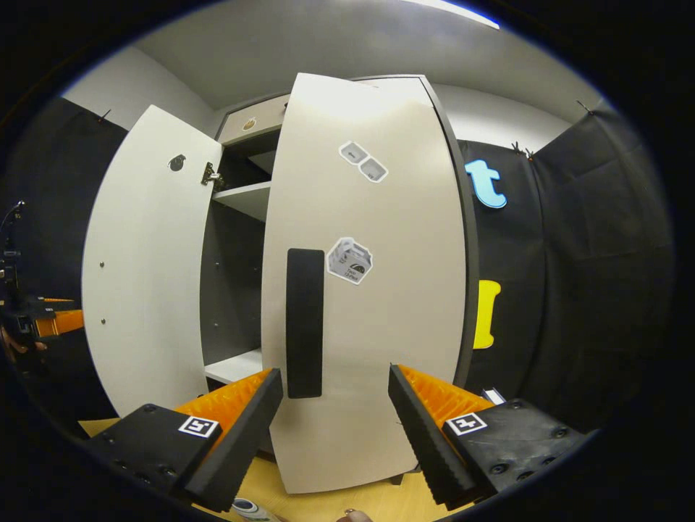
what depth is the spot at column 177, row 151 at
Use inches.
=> approximately 13.0 in
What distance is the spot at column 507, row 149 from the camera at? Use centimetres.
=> approximately 89.3 cm
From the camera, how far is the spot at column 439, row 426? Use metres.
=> approximately 0.068 m
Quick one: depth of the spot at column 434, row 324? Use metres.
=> approximately 0.274 m
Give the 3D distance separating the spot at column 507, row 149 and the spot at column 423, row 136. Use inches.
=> approximately 41.6 in
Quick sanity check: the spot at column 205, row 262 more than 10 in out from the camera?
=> yes
